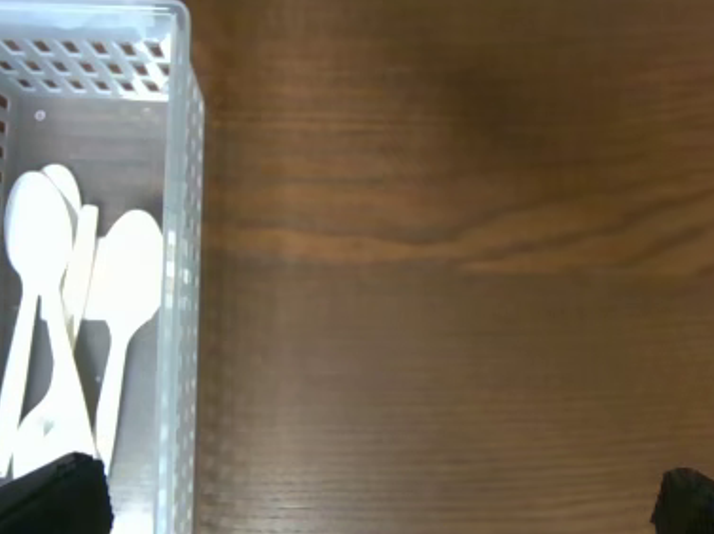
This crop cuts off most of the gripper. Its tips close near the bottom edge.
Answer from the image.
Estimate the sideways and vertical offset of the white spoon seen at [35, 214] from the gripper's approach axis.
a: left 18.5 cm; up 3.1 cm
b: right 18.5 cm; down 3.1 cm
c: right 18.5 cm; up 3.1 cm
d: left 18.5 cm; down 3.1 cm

d

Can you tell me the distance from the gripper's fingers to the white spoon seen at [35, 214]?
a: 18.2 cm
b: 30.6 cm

b

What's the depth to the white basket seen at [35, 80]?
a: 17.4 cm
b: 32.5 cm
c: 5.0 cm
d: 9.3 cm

b

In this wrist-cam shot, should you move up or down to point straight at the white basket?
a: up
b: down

a

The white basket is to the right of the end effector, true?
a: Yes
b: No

b

